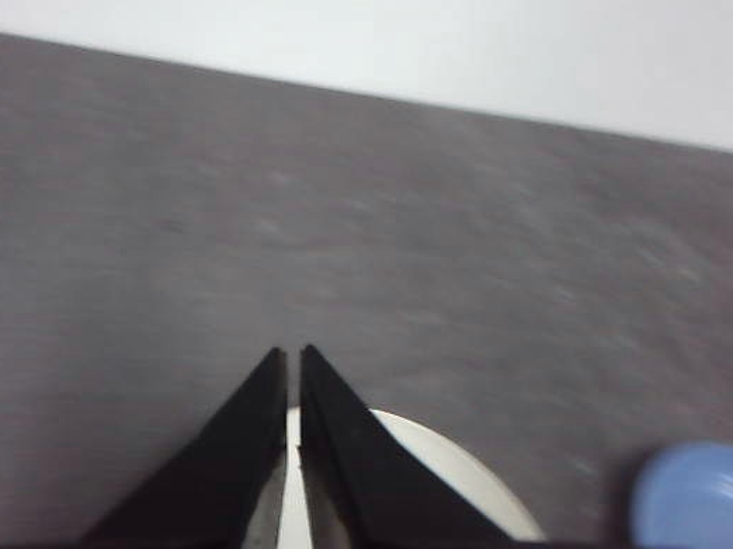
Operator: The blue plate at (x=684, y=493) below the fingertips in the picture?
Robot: yes
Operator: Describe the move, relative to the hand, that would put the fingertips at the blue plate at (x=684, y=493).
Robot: 9.6 inches right; 9.2 inches down; 8.2 inches forward
